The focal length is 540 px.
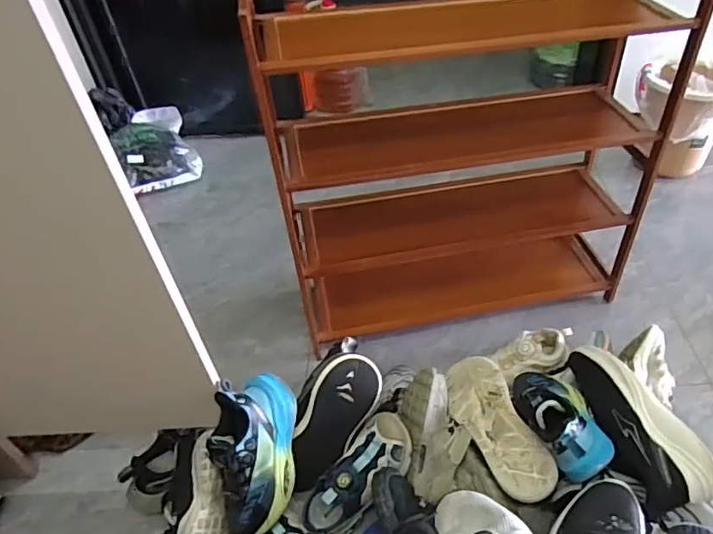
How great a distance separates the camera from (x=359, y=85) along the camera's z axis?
1.82 metres

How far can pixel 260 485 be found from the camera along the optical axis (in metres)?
0.78

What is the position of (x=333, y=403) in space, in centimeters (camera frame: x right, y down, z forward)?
(-3.3, 21.4, 82.9)

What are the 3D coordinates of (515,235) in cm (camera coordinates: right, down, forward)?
(35.3, -6.7, 114.8)

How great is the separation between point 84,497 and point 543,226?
39.10 inches

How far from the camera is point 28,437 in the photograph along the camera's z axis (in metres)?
1.00

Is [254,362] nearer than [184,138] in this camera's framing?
Yes

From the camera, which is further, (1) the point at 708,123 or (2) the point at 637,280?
(1) the point at 708,123

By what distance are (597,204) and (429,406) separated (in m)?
0.57

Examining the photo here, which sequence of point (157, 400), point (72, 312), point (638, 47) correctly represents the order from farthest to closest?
point (638, 47) → point (157, 400) → point (72, 312)

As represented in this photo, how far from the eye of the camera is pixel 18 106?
94.0 centimetres

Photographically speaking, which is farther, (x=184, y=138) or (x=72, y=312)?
(x=184, y=138)

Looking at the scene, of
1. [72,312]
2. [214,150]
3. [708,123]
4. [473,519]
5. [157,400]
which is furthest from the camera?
[214,150]

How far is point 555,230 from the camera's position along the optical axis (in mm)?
1108

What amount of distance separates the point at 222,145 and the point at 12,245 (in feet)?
2.87

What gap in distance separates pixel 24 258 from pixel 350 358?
1.916ft

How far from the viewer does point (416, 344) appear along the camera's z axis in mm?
1118

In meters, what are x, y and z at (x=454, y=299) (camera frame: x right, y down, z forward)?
(0.223, 0.074, 1.183)

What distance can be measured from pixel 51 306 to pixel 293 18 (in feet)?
2.12

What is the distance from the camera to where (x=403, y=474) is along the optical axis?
791 mm

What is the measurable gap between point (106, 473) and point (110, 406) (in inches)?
5.63

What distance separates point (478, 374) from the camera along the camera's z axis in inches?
36.13

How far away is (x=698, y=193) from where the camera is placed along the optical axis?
138.7cm
